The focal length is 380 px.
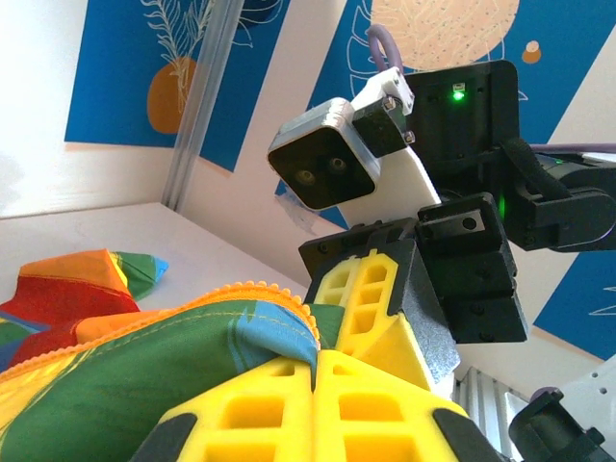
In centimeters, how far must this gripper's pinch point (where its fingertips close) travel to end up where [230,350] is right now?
2.3

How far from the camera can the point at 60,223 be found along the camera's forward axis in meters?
0.629

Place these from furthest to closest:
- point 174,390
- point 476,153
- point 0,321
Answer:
point 0,321 > point 476,153 > point 174,390

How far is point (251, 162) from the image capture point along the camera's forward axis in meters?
0.818

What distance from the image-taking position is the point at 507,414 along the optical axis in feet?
1.959

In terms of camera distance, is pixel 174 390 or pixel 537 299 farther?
pixel 537 299

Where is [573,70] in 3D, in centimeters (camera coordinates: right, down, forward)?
(40.7, -24.6, 57.6)

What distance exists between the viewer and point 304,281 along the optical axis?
2.573ft

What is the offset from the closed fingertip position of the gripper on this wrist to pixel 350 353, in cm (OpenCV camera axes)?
(1.4, 0.9, 4.1)

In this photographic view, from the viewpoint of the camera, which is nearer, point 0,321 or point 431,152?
point 431,152

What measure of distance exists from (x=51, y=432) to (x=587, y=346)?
76.5cm

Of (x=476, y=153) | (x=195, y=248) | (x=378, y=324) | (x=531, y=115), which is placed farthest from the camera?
(x=195, y=248)

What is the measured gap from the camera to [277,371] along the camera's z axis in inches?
3.16

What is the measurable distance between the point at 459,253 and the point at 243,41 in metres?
0.764

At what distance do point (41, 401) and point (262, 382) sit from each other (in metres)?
0.053

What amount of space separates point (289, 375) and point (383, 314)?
0.068 meters

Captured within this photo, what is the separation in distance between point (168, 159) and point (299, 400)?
2.832 feet

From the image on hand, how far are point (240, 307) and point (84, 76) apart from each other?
2.201 ft

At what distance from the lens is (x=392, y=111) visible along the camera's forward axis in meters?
0.159

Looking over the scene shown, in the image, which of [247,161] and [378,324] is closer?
[378,324]

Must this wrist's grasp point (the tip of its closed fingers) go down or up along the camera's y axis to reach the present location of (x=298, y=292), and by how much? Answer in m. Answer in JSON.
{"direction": "down", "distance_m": 0.082}

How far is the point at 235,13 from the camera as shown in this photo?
0.778m

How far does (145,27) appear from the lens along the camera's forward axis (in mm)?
657

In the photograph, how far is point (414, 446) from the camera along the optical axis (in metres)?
0.058

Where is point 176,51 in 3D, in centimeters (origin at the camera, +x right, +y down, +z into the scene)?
(-25.9, -35.1, 73.6)

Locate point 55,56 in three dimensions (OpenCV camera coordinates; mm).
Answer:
(-372, -256, 550)

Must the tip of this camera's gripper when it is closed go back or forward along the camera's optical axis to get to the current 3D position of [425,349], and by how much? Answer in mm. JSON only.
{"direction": "forward", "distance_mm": 50}
